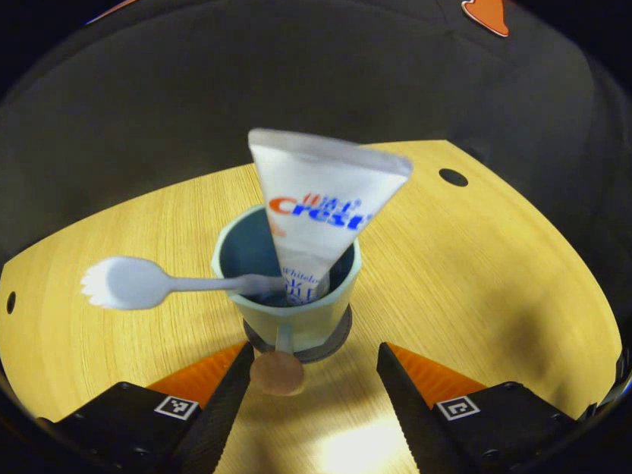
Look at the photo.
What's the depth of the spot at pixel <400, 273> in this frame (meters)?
0.226 m.

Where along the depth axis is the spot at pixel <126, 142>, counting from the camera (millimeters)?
215 mm.

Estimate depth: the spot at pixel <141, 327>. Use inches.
7.0 in.

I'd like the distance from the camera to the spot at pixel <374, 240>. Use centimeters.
25.1 cm.

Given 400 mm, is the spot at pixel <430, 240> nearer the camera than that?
Yes.

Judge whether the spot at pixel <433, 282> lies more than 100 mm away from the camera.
Yes.

